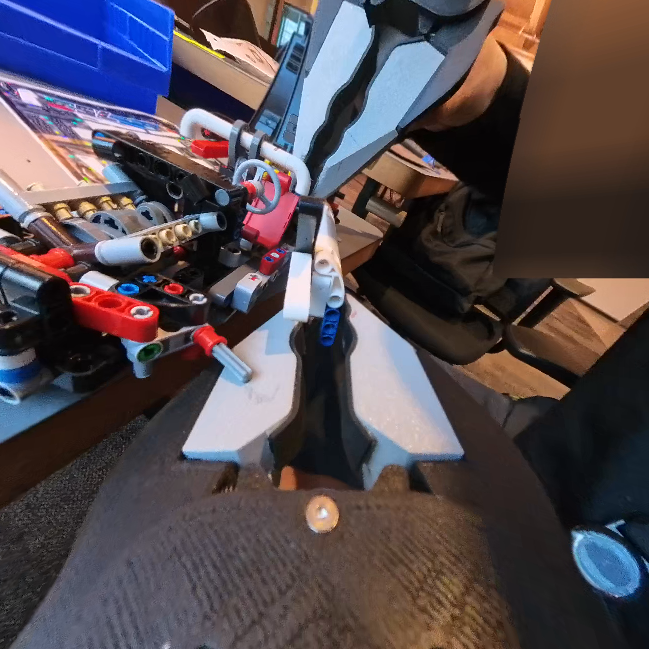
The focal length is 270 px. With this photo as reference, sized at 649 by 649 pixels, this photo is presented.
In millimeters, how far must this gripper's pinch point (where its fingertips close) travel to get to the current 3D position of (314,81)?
125

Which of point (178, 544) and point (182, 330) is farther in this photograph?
point (182, 330)

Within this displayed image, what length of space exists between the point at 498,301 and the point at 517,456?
1.108m

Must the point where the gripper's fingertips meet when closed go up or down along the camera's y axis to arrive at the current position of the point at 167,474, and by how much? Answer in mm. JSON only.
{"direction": "down", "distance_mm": 48}

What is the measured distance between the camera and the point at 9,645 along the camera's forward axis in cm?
41.6

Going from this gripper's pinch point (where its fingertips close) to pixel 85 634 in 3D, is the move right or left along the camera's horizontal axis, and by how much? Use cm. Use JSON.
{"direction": "left", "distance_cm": 3.3}

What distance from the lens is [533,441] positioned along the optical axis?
23.7cm

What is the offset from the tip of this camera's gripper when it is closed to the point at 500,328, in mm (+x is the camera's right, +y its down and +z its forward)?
(581, 28, 744)

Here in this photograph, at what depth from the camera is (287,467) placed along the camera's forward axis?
0.767 feet

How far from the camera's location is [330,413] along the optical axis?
297 mm

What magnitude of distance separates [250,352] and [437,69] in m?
0.174

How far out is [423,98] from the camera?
14.6 centimetres

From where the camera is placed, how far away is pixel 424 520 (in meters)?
0.049

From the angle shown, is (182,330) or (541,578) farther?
(182,330)

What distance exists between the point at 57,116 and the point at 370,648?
369 mm

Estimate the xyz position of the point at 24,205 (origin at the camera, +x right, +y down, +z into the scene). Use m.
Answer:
(-0.084, -0.033, 0.076)

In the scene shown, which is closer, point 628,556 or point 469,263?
point 628,556

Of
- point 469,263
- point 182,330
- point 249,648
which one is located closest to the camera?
point 249,648

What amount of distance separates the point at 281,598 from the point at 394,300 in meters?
0.804

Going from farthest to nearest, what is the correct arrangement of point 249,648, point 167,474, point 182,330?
point 182,330 → point 167,474 → point 249,648

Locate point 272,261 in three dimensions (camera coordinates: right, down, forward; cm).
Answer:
(-2.7, -3.3, 14.1)

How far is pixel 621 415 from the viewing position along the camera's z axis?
18.5cm

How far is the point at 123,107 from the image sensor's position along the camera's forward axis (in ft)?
1.046

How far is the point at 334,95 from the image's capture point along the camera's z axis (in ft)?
0.509

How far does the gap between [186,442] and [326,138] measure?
181 mm

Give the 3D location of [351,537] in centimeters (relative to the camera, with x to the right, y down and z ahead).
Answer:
(0.5, 3.7, 4.7)

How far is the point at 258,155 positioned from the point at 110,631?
177 mm
